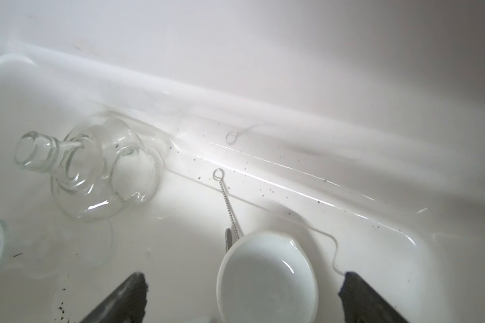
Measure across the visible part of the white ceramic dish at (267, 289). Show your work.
Actual size ≈ 6.8 cm
Edges: (219, 313), (313, 269)
Apparent size = √((313 - 219)² + (313 - 269)²) = 104 px
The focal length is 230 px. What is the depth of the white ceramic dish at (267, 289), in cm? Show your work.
Distance = focal length · actual size / apparent size = 230 · 6.8 / 104 = 15.0 cm
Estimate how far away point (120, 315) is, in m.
0.076
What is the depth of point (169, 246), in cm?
19.5
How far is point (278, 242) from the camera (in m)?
0.166
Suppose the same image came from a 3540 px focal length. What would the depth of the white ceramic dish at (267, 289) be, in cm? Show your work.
Distance = focal length · actual size / apparent size = 3540 · 6.8 / 104 = 231.5 cm
